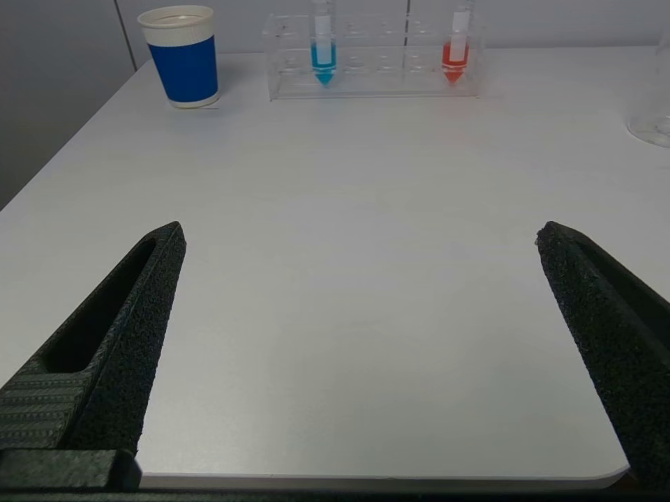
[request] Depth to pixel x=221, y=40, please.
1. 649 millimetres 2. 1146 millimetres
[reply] 1
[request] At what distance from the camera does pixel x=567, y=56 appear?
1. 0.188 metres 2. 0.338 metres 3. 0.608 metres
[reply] 3
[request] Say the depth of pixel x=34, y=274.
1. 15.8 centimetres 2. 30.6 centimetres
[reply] 2
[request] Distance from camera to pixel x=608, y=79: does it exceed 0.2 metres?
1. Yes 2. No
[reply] 1
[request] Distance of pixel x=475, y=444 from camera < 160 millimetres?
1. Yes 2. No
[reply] 2
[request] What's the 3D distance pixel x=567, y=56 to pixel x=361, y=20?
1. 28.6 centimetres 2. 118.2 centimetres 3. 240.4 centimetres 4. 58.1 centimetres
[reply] 1
